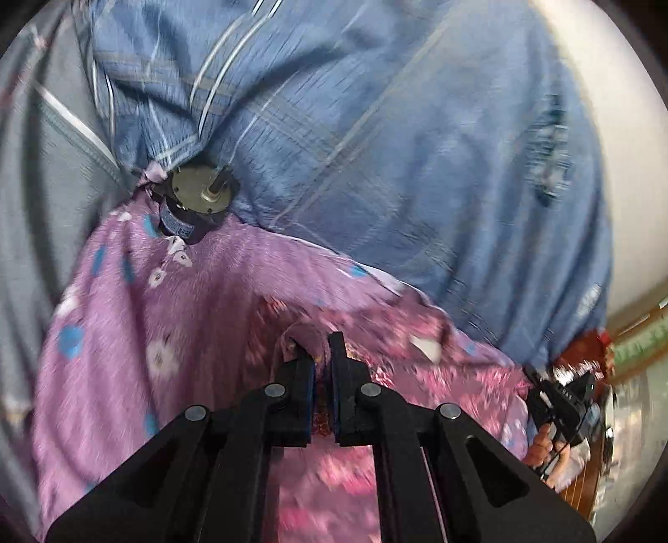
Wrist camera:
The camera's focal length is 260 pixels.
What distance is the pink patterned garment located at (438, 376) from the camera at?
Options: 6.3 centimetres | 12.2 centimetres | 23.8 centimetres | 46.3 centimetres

23.8 centimetres

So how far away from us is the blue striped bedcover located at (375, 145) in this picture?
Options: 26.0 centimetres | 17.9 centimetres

17.9 centimetres

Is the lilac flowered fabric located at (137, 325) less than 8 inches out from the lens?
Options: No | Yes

Yes

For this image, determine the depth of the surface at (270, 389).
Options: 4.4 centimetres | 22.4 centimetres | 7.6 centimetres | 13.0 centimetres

7.6 centimetres

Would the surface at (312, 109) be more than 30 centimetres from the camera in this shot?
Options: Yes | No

No

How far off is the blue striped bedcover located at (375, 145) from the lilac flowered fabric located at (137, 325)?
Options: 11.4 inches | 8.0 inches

8.0 inches

